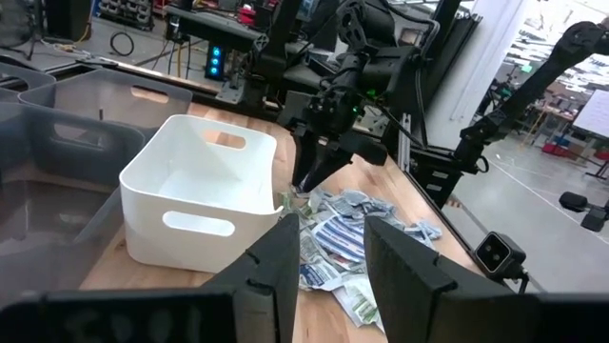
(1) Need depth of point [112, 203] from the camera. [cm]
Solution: 27.0 centimeters.
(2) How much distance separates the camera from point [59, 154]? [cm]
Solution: 34.7 centimeters.
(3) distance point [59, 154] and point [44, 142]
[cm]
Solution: 1.9 centimeters.
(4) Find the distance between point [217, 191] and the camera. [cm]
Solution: 41.7 centimeters.
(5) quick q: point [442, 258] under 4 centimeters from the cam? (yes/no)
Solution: No.
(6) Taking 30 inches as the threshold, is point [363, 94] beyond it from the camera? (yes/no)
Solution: No.
